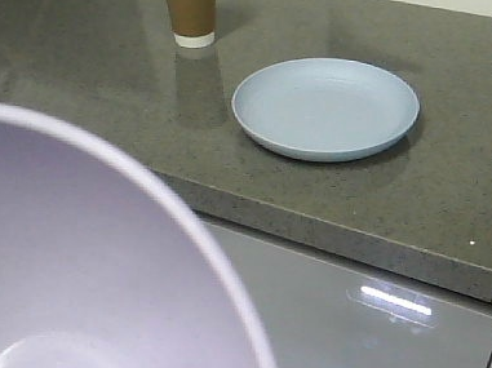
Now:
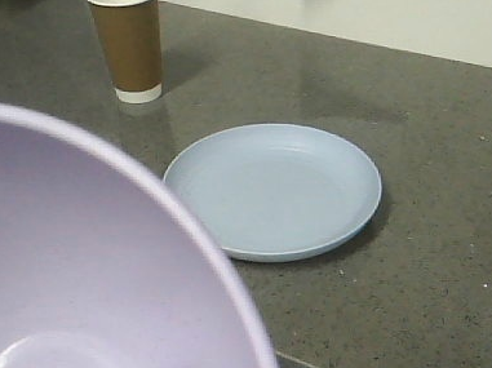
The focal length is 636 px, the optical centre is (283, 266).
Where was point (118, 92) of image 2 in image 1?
[177, 37]
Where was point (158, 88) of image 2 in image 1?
[212, 35]
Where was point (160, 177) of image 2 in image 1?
[226, 102]
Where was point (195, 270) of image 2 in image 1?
moved
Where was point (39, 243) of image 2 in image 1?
moved
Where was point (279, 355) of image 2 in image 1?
[344, 227]
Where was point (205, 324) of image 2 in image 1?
moved
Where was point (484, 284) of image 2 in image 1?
out of view
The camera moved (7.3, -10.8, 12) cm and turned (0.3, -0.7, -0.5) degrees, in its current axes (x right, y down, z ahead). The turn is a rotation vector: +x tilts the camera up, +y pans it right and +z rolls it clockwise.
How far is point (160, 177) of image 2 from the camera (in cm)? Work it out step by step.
In image 1: (226, 102)
Lens distortion: small
With the camera's turn undone = (226, 102) rotated by (-0.3, 0.7, 0.5) degrees = (235, 105)
Disparity in x = 235 - 160 = 75 px
Pixels from centre = 235 - 283 = -48 px
Depth = (focal length * move right - pixels from centre * move ahead) / disparity = (636 * 7.3 - (-48) * 12) / 75 = (4642.8 - (-576)) / 75 = 5218.8 / 75 = 69.6 cm
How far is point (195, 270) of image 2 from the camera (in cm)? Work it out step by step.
In image 1: it moved, so can't triangulate
Depth by eye ≈ 13.8 cm
